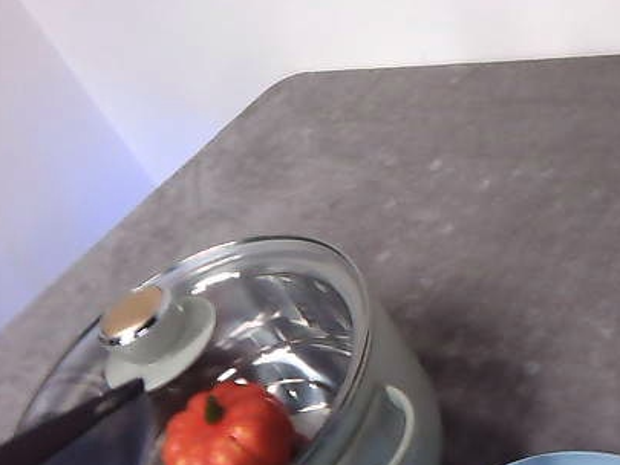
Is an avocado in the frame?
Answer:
No.
